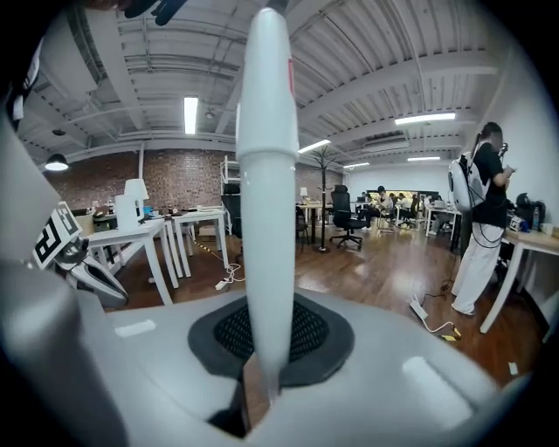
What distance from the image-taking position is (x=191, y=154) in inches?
118.10

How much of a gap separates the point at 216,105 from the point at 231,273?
3.144 metres

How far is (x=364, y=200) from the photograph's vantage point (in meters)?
4.984

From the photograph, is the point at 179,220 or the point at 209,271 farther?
the point at 209,271

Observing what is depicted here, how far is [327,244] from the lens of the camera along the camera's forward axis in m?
2.502

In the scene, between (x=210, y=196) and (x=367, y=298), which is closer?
(x=367, y=298)

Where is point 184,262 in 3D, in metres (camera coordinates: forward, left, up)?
(1.369, 1.100, -0.506)

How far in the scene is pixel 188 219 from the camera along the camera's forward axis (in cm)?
132.1

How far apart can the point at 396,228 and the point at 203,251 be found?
526.6 cm

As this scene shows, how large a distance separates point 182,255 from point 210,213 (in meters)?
0.613

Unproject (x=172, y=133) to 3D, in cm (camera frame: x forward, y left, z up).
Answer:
(225.3, 240.2, 203.3)

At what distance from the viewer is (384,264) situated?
4.890ft

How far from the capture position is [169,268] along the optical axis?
111.5cm

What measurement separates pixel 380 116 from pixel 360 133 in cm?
74.6

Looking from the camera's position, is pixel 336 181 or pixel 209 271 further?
pixel 336 181

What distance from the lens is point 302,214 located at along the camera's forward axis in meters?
2.050

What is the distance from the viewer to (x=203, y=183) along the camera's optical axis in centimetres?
330.2
